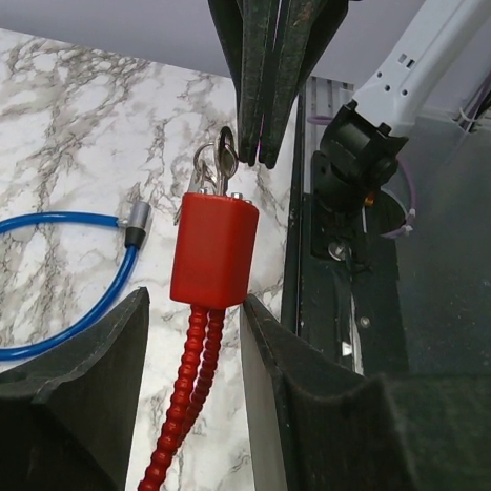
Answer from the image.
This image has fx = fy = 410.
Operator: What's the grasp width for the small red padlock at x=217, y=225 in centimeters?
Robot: That'd be about 2.1 cm.
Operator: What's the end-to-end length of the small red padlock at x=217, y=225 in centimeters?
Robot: close to 3.0 cm
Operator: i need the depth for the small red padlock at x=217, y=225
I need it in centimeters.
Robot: I'd say 10.8 cm.
